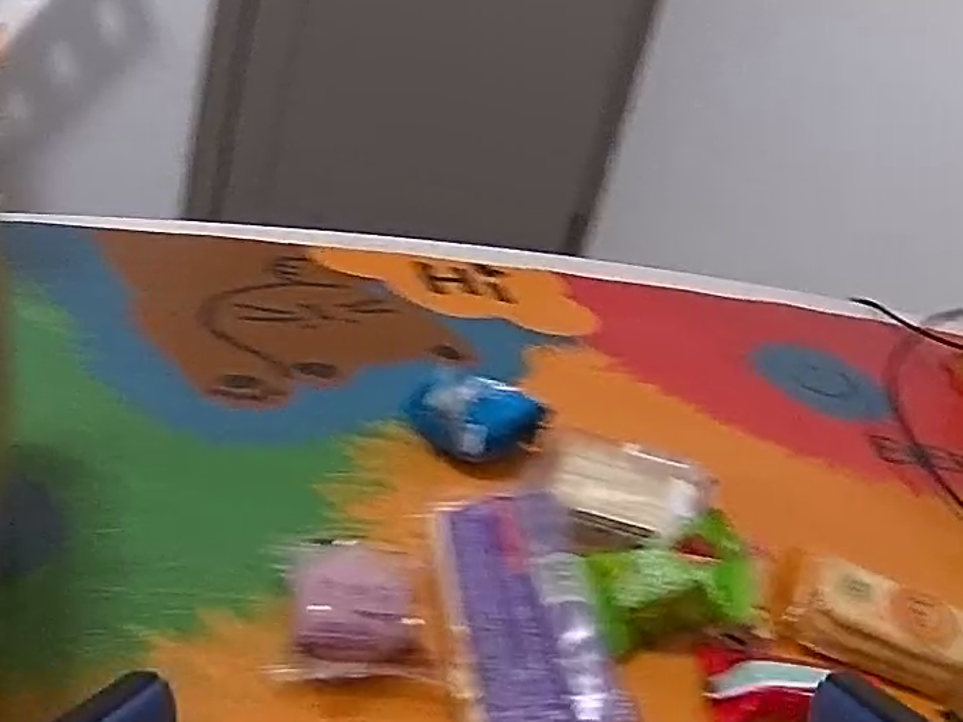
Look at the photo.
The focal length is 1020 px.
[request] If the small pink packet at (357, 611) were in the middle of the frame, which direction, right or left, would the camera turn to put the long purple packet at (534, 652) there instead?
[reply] Right
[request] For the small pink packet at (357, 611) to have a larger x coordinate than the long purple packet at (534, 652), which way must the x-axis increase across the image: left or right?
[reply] Left
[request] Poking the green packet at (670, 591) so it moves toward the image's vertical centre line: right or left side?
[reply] Right
